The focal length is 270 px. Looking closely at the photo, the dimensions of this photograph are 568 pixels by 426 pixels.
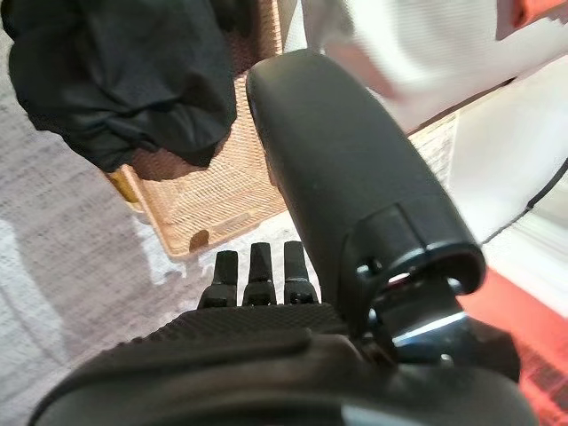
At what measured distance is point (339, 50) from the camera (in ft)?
1.144

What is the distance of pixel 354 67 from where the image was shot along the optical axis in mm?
358

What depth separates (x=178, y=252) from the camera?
1.661 feet

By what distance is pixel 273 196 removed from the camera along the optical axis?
22.52 inches

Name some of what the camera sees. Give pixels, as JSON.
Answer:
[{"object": "wicker basket", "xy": [204, 200]}]

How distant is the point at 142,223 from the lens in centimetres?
70.3

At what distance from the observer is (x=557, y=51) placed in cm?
39.2

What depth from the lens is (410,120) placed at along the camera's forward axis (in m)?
0.424

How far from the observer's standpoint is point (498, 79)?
39.4cm
